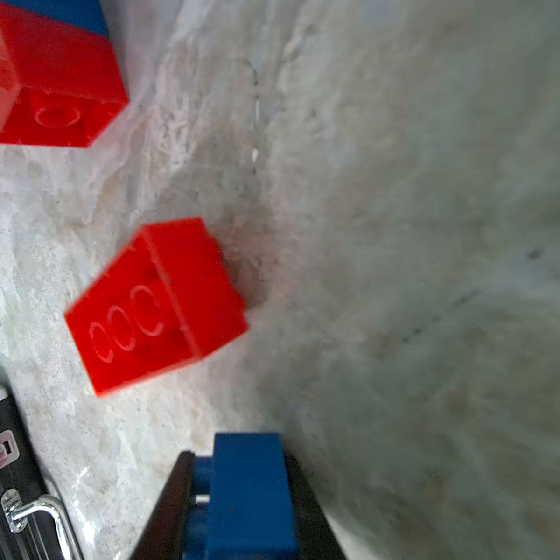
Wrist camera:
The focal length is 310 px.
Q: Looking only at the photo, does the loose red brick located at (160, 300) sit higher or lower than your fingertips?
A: Higher
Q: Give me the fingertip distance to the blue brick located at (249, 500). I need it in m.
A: About 0.024 m
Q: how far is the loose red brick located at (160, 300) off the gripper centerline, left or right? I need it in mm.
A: Left by 18 mm
